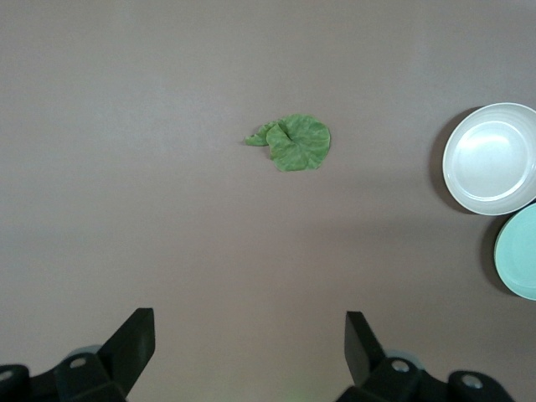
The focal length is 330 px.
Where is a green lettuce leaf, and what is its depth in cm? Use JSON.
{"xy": [295, 141], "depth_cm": 58.9}
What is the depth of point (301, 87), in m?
0.575
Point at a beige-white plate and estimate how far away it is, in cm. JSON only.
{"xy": [491, 158], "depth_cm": 58.3}
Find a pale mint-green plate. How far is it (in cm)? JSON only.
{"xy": [521, 251], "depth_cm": 61.3}
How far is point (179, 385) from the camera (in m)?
0.690
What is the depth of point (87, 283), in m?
0.650
